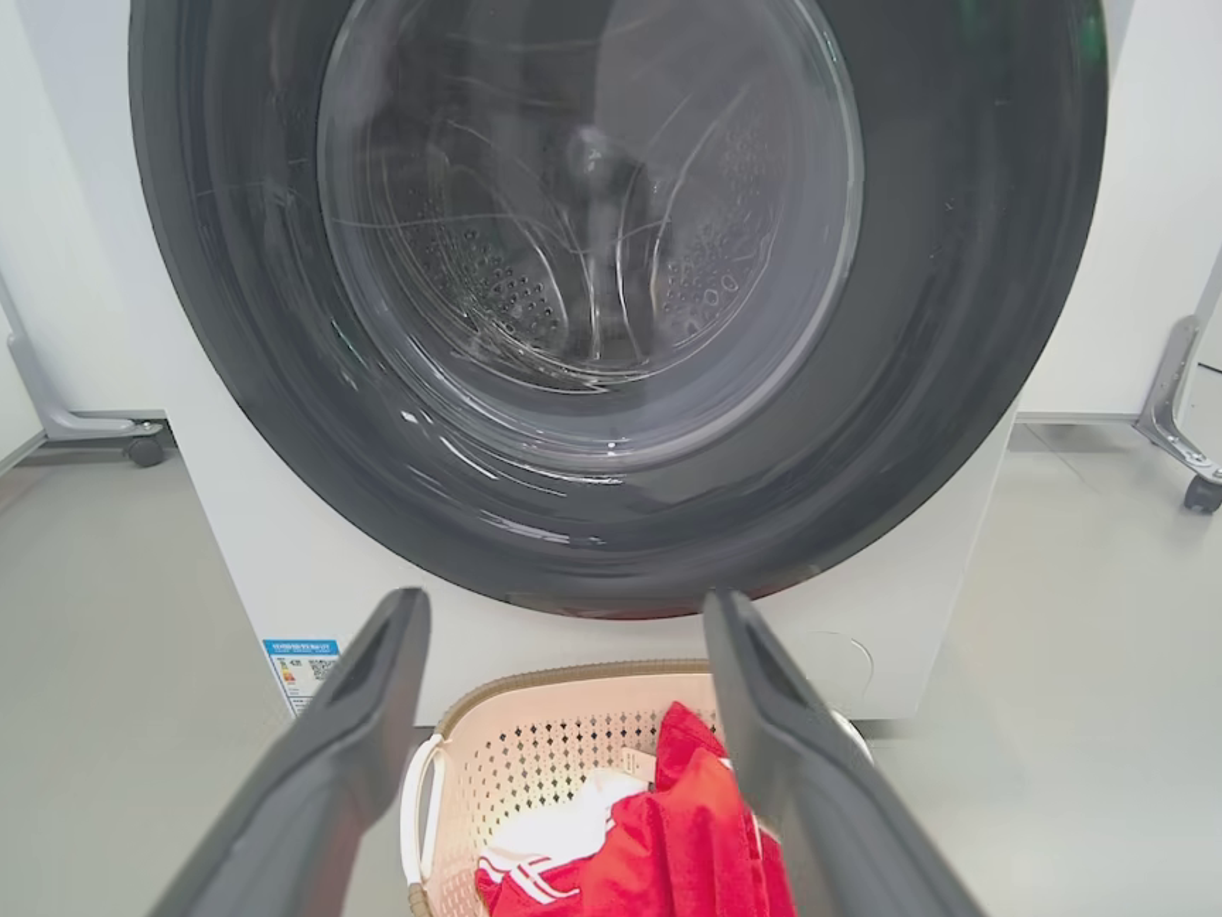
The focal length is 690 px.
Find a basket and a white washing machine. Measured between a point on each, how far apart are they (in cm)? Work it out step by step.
Basket: at (539, 726), depth ≈ 52.4 cm
White washing machine: at (596, 270), depth ≈ 45.3 cm
Gap in the image plane ≈ 32.5 cm
Depth gap = 52.4 - 45.3 = 7.1 cm
Straight-line distance = √(gap in the image plane² + depth gap²) = √(32.5² + 7.1²) = 33.3 cm
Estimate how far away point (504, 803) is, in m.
0.532
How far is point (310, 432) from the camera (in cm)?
44.2
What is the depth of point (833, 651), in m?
0.554
